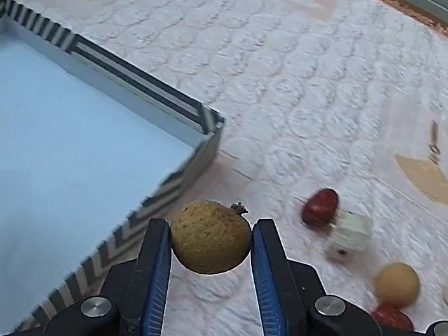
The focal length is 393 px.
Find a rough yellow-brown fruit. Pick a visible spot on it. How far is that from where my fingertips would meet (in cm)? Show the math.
Where the fingertips would meet: pixel (205, 240), depth: about 12.9 cm
Rough yellow-brown fruit: pixel (210, 236), depth: about 11.1 cm
Ahead = object depth - fingertip depth = 11.1 - 12.9 = -1.8 cm
Right of the fingertips: about 0.1 cm
Down from the fingertips: about -0.6 cm
Distance = sqrt(ahead^2 + right^2 + down^2) = sqrt((-1.8)^2 + 0.1^2 + (-0.6)^2) = 1.9 cm
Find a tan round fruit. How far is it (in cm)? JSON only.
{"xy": [395, 283], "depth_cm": 18.5}
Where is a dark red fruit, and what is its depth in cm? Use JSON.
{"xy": [320, 207], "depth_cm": 21.9}
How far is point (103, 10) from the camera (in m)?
0.36
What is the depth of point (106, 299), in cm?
7.9
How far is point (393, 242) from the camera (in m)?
0.23
